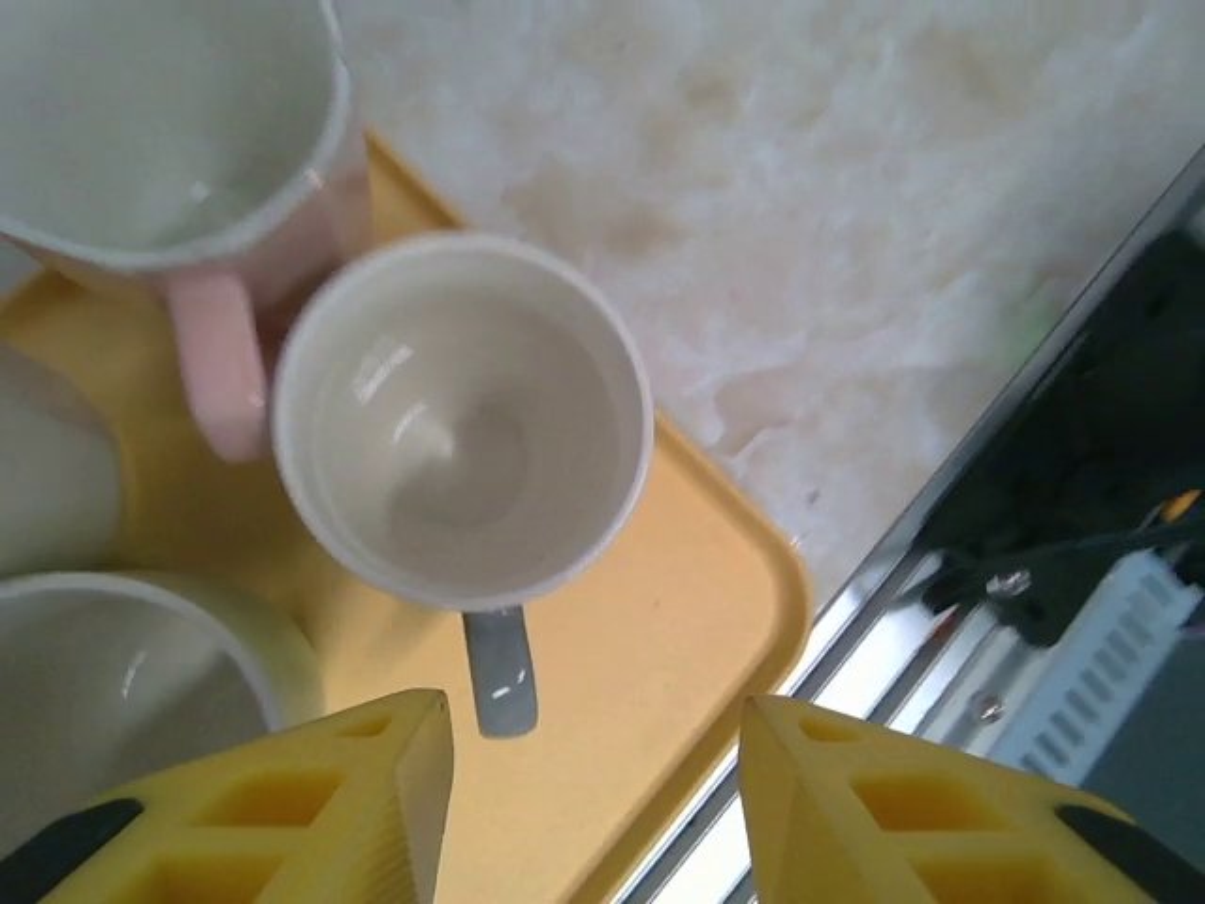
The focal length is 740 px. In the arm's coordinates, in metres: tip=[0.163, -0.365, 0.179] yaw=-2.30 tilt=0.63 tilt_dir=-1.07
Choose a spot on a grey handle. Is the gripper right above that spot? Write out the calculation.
Grey handle: pixel (501, 675)
Going straight down, the gripper lands at: (514, 654)
Error right in the image ≈ -0.002 m
Error up in the image ≈ -0.005 m
Image right, in the arm's axes = (cos(yaw), sin(yaw)) = (cos(-2.30), sin(-2.30)) = (-0.666, -0.746)
Image up, in the arm's axes = (-sin(yaw), cos(yaw)) = (0.746, -0.666)
Move = error right × image right + error up × image up = -0.002 × (-0.666, -0.746) + (-0.005) × (0.746, -0.666) = (-0.002, 0.005) m
Target = tip + move = (0.163, -0.365) + (-0.002, 0.005) = (0.161, -0.360) m
Distance to move = √((-0.002)² + 0.005²) = 0.005 m
Lined up (within 0.02 m)? 0.005 < 0.02, so yes
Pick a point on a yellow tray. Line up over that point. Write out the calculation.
Yellow tray: pixel (695, 622)
Going straight down, the gripper lands at: (514, 654)
Error right in the image ≈ 0.076 m
Error up in the image ≈ 0.000 m
Image right, in the arm's axes = (cos(yaw), sin(yaw)) = (cos(-2.30), sin(-2.30)) = (-0.666, -0.746)
Image up, in the arm's axes = (-sin(yaw), cos(yaw)) = (0.746, -0.666)
Move = error right × image right + error up × image up = 0.076 × (-0.666, -0.746) + 0.000 × (0.746, -0.666) = (-0.051, -0.057) m
Target = tip + move = (0.163, -0.365) + (-0.051, -0.057) = (0.112, -0.422) m
Distance to move = √((-0.051)² + (-0.057)²) = 0.076 m
Lined up before moving (within 0.02 m)? 0.076 ≥ 0.02, so no
